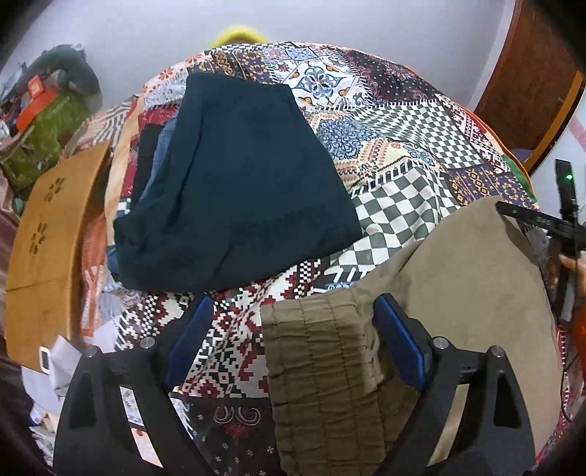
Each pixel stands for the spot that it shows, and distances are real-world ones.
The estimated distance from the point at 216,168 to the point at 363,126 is 22.1 centimetres.
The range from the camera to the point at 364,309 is 10.8 centimetres.
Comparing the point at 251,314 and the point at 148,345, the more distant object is the point at 251,314.
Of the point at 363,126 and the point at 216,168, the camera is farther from the point at 363,126.
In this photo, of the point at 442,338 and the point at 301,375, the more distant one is the point at 301,375.
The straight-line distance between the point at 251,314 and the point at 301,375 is 10.1 centimetres.
